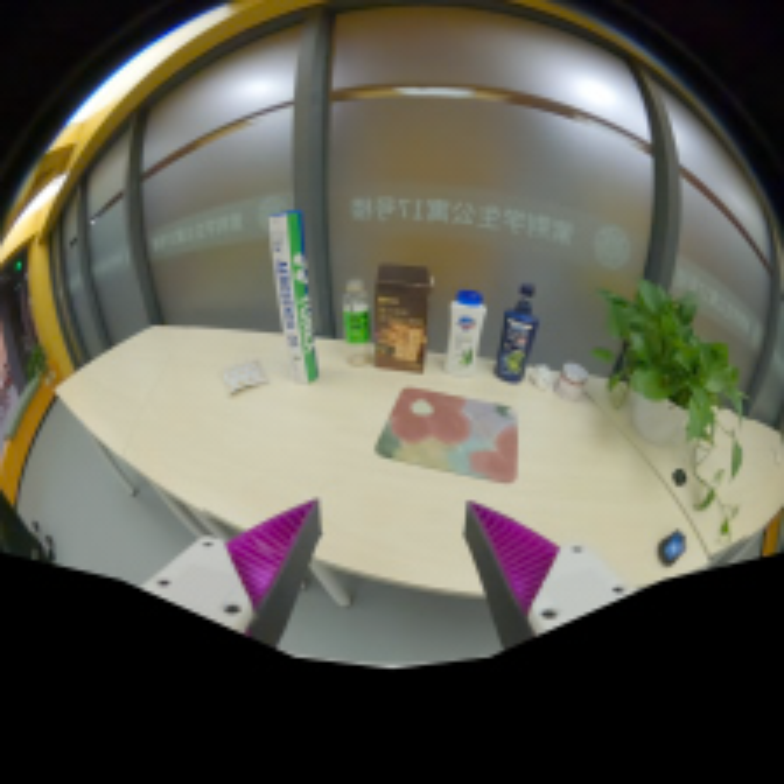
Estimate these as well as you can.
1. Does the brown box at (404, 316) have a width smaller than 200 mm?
Yes.
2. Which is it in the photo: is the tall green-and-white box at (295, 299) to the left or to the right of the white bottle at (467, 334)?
Left.
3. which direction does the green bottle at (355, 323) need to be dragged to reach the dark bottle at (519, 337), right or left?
Right.
